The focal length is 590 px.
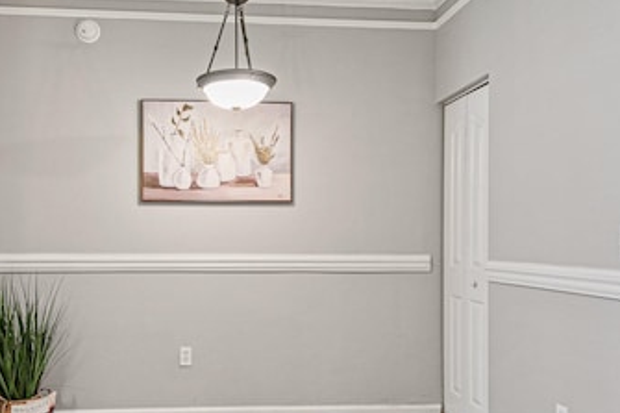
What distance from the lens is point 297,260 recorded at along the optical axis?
11.9 ft

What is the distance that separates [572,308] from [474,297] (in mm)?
931

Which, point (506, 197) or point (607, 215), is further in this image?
point (506, 197)

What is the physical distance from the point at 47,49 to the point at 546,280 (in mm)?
2933

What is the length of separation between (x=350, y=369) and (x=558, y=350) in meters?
1.38

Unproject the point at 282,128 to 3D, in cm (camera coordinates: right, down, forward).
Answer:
(-18, -47, 365)

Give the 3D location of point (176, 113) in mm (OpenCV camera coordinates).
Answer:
(-811, -555, 3523)

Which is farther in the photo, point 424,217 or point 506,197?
point 424,217

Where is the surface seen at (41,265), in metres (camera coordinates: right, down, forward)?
(-1.59, 0.35, 3.32)

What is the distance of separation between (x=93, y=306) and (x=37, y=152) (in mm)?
970

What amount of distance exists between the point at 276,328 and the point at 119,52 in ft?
6.29

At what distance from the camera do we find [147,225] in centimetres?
347

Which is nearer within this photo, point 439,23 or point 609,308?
point 609,308

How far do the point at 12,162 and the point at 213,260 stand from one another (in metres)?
1.32

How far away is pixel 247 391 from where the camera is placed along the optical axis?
11.6 ft

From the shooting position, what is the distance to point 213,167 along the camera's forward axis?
3553 millimetres

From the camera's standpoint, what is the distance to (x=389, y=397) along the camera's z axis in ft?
12.2

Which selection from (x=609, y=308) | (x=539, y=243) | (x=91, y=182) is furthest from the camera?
(x=91, y=182)

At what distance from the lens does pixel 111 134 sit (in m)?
3.45

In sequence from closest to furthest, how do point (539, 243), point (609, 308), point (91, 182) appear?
1. point (609, 308)
2. point (539, 243)
3. point (91, 182)

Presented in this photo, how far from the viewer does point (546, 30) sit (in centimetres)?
274

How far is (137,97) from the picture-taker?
3492 mm

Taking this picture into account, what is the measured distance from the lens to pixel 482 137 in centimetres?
337
